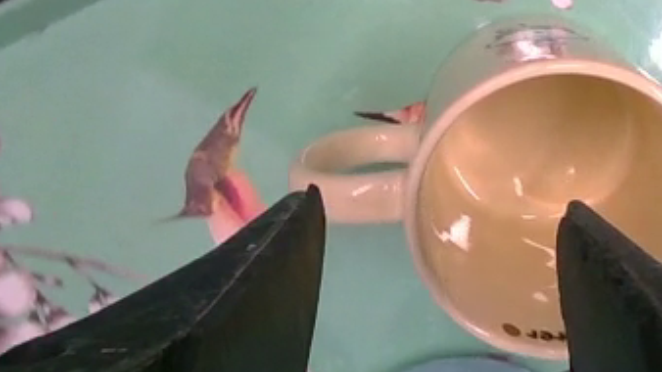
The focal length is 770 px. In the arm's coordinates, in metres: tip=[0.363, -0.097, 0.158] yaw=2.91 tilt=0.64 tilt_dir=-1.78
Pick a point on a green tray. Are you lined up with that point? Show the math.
Green tray: pixel (14, 196)
Spot straight below the gripper: (442, 166)
Error right in the picture ≈ -0.171 m
Error up in the picture ≈ -0.045 m
Picture right, in the arm's axes = (cos(yaw), sin(yaw)) = (cos(2.91), sin(2.91)) = (-0.973, 0.230)
Picture up, in the arm's axes = (-sin(yaw), cos(yaw)) = (-0.230, -0.973)
Move = error right × picture right + error up × picture up = -0.171 × (-0.973, 0.230) + (-0.045) × (-0.230, -0.973) = (0.177, 0.004) m
New position = tip + move = (0.363, -0.097) + (0.177, 0.004) = (0.540, -0.093) m
Distance to move = √(0.177² + 0.004²) = 0.177 m
Lined up (within 0.02 m)? 0.177 ≥ 0.02, so no
